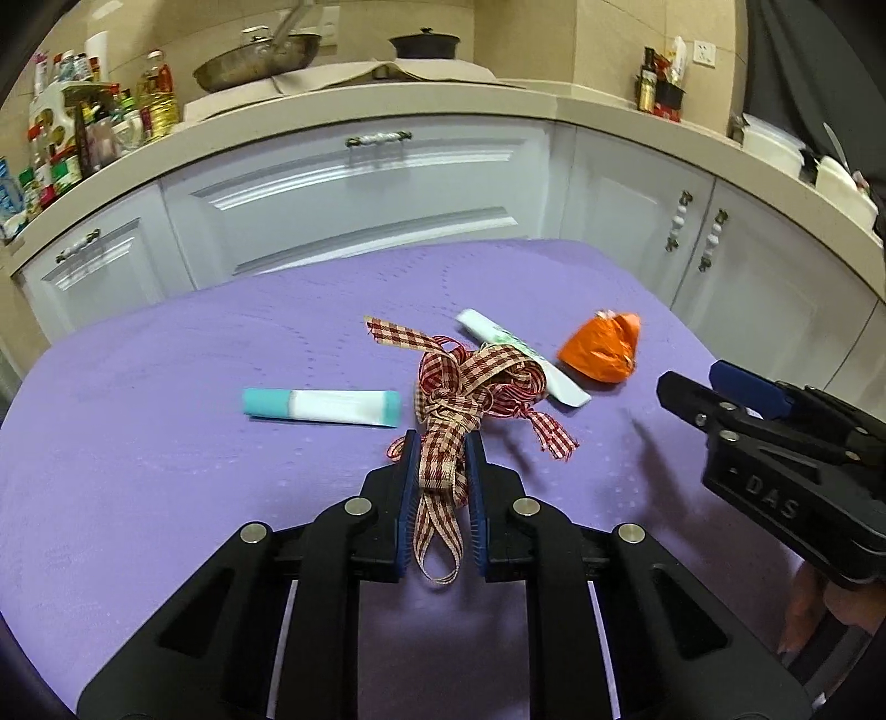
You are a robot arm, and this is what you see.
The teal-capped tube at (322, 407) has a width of 0.7 inches.
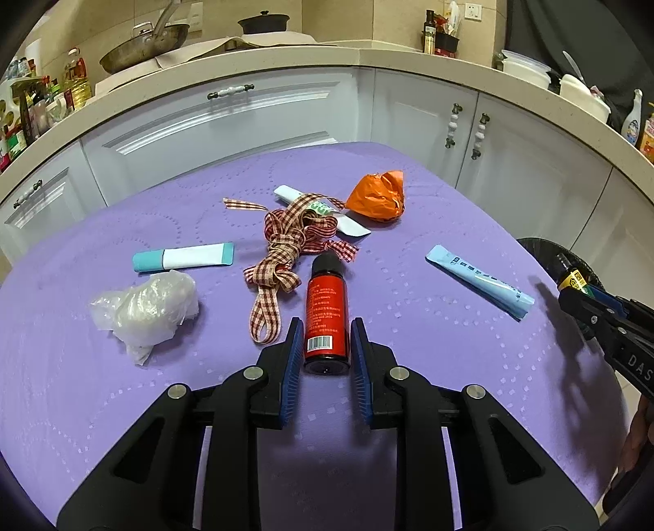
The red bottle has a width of 0.9 inches.
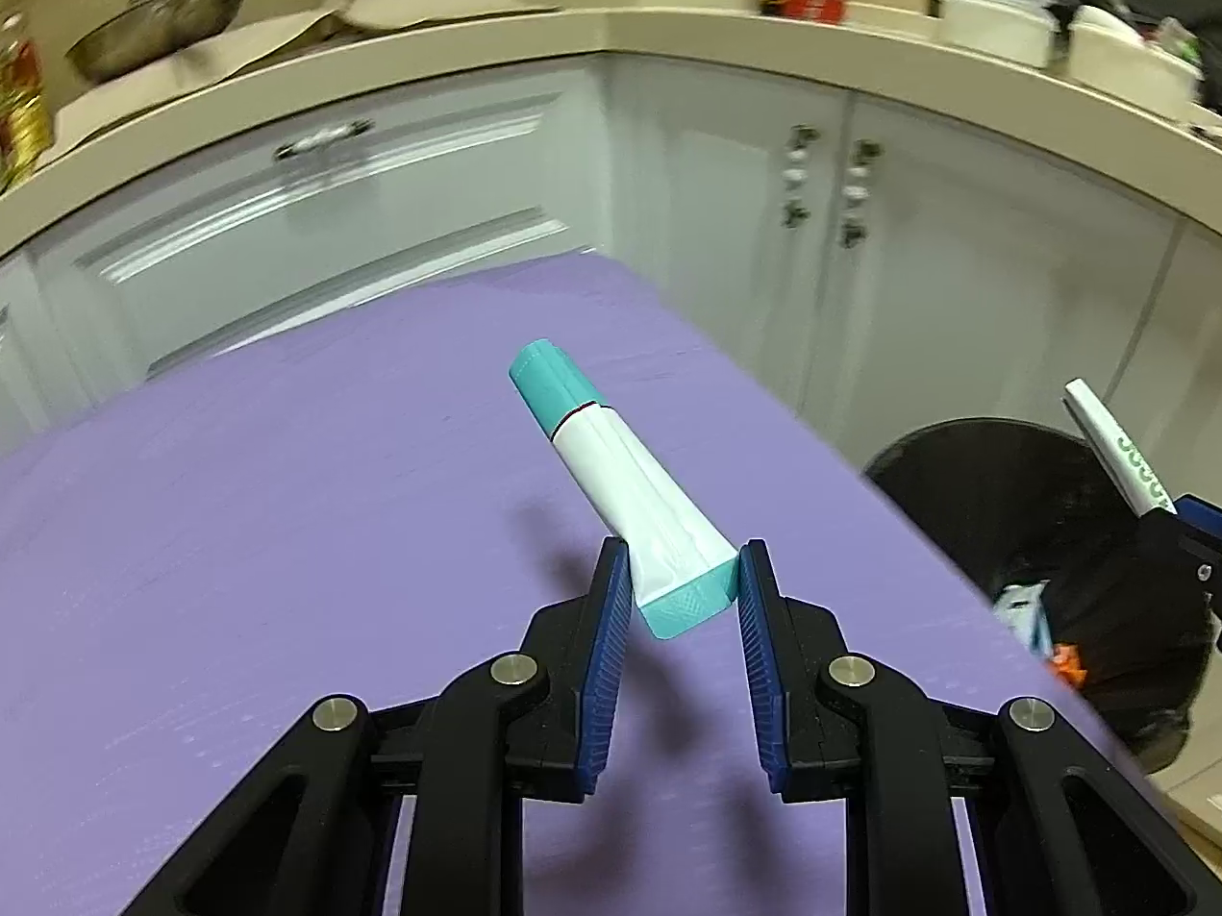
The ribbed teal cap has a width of 0.7 inches.
